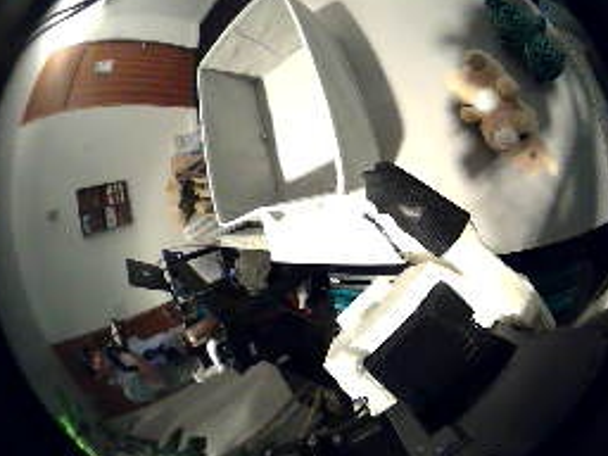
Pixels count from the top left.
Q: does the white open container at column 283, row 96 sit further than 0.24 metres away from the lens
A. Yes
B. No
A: A
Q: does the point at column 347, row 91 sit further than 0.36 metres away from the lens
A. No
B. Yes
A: A
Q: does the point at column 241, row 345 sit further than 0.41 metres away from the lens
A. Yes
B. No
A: A
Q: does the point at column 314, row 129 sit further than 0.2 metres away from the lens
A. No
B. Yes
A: B
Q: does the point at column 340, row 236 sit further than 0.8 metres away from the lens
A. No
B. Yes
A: A
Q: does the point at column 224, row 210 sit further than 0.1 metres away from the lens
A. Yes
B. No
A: A
